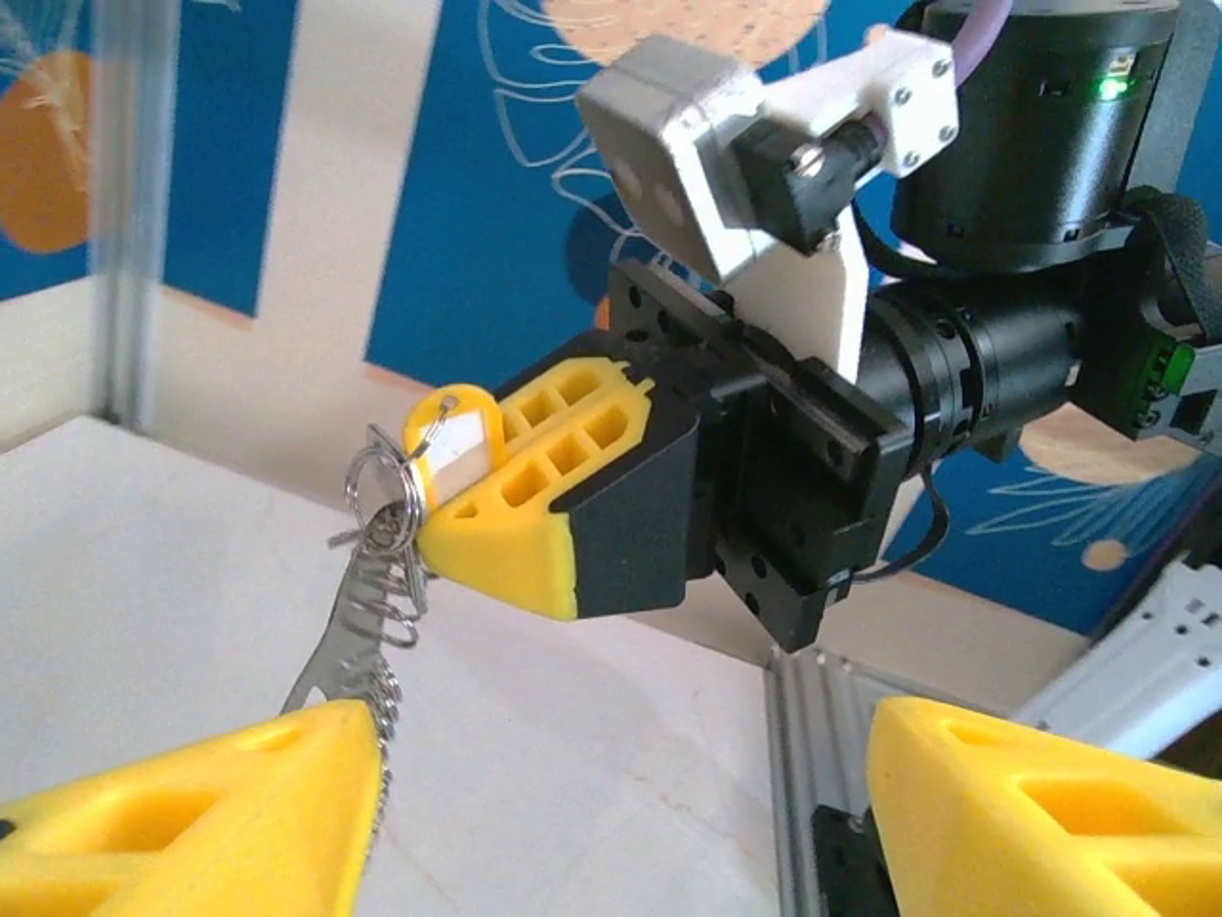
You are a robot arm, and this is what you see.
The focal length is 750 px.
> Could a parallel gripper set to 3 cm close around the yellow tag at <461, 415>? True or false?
true
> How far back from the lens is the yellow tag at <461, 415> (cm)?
about 16.3 cm
